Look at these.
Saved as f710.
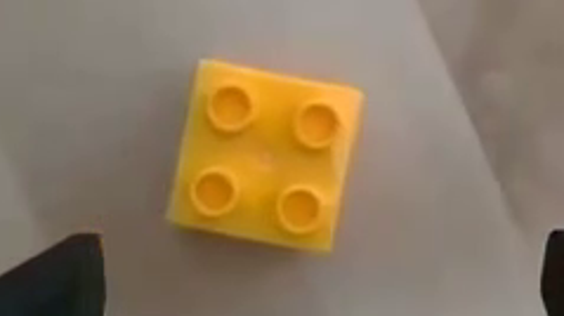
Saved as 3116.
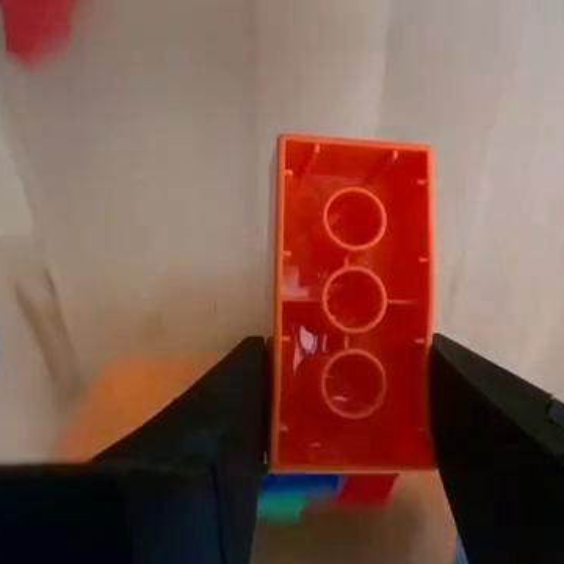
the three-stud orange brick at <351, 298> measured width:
3.1 cm
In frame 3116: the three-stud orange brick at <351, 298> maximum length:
6.4 cm
